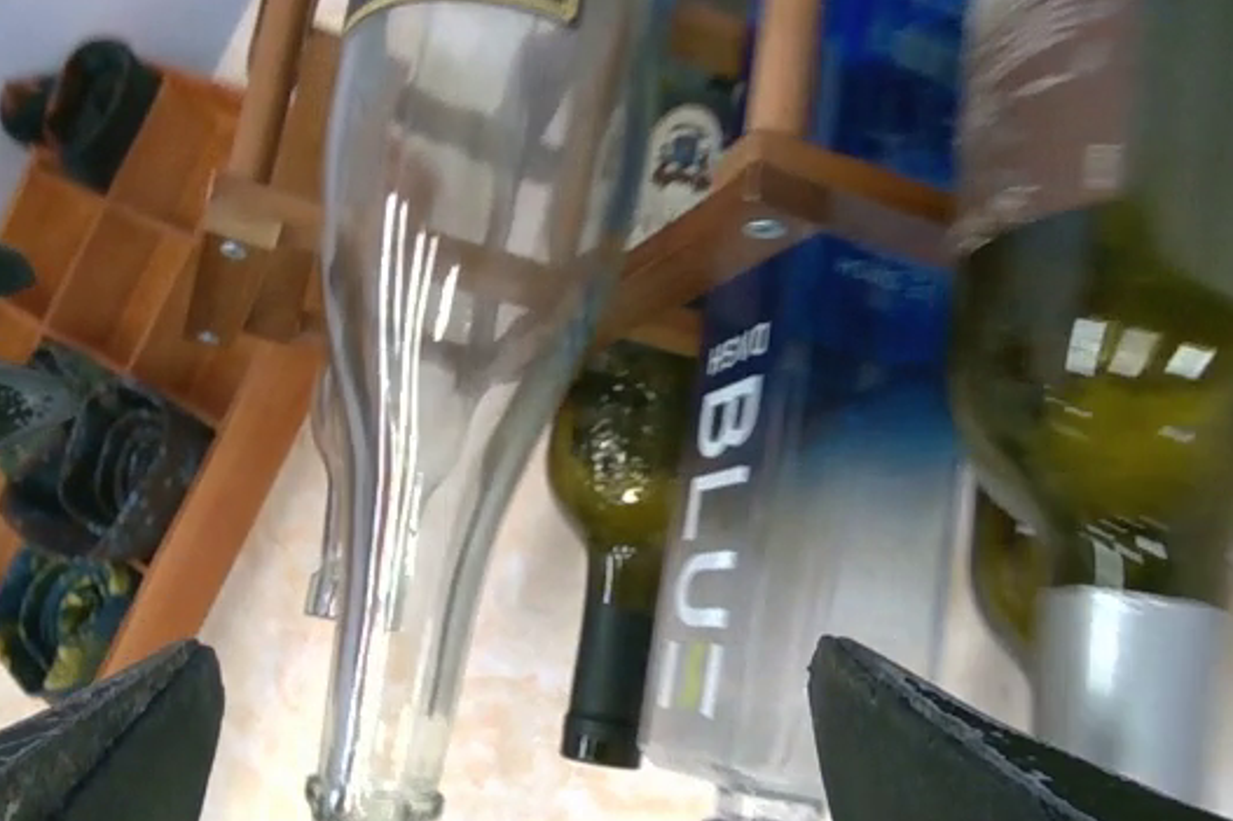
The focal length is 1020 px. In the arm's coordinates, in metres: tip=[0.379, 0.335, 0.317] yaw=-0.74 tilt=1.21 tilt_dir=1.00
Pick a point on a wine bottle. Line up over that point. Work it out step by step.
Wine bottle: at (1178, 312)
Where the gripper would land: (719, 731)
Gap right in the image ≈ 0.101 m
Gap up in the image ≈ 0.057 m
Image right, in the arm's axes = (cos(yaw), sin(yaw)) = (cos(-0.74), sin(-0.74)) = (0.738, -0.674)
Image up, in the arm's axes = (-sin(yaw), cos(yaw)) = (0.674, 0.738)
Move = gap right * image right + gap up * image up = 0.101 * (0.738, -0.674) + 0.057 * (0.674, 0.738) = (0.113, -0.026) m
Target = tip + move = (0.379, 0.335) + (0.113, -0.026) = (0.492, 0.309) m
Distance to move = sqrt(0.113^2 + (-0.026)^2) = 0.116 m
Lined up before the move (within 0.02 m)? 0.116 >= 0.02, so no
